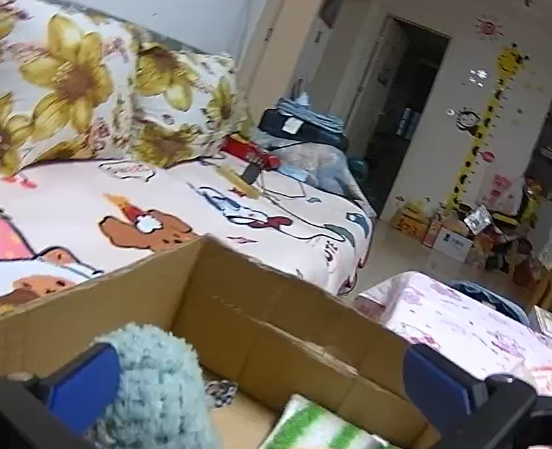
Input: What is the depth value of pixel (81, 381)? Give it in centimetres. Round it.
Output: 11 centimetres, roughly.
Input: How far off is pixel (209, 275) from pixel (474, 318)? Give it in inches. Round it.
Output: That's roughly 24 inches.
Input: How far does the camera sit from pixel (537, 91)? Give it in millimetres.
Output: Pixel (537, 91) sits about 3441 millimetres away.
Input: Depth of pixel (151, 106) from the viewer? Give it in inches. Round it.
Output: Estimated at 45 inches.
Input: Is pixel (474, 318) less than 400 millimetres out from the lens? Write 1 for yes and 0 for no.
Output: 0
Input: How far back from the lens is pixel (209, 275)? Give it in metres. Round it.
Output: I'd estimate 0.30 metres.
